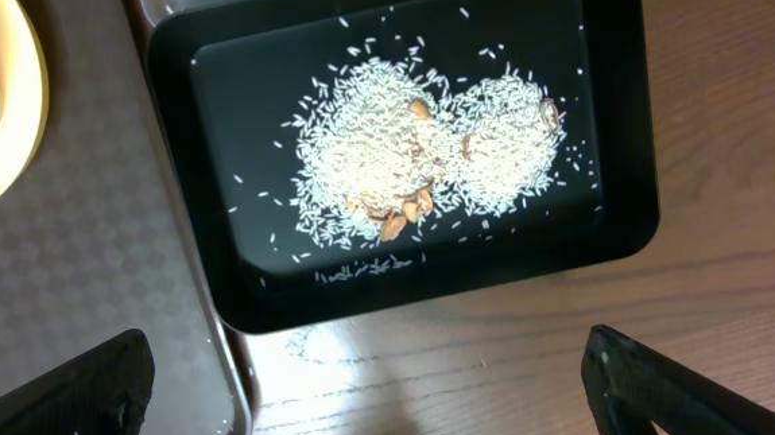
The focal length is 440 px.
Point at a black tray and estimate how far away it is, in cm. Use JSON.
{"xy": [237, 54], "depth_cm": 27.1}
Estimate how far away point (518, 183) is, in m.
0.291
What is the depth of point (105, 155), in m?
0.278
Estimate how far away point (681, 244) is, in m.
0.306
